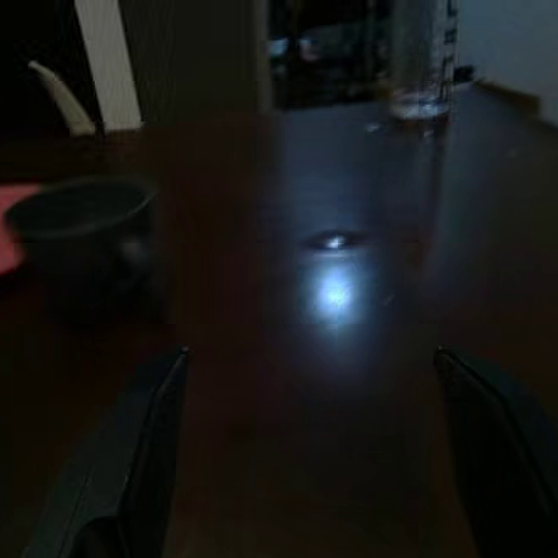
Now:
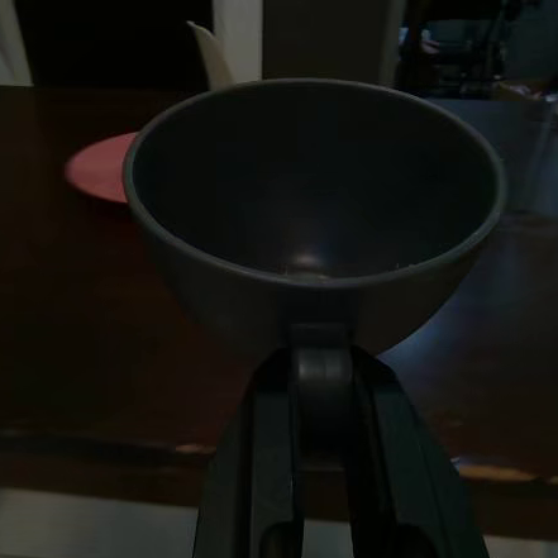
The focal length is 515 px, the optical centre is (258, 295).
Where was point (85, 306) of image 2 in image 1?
out of view
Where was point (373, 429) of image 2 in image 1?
on the gripper
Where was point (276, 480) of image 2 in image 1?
on the gripper
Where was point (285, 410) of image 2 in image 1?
on the gripper
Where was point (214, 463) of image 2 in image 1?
on the gripper
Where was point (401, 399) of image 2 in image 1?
on the gripper
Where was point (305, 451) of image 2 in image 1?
on the gripper
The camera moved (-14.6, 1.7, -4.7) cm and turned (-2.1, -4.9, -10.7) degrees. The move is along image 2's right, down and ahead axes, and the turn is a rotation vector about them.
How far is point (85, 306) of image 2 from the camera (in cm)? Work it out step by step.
In image 1: out of view, so can't triangulate
Depth by eye: about 29.9 cm
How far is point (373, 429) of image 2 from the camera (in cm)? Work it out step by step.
In image 1: it moves with the camera, so can't triangulate
Depth by eye: about 8.0 cm
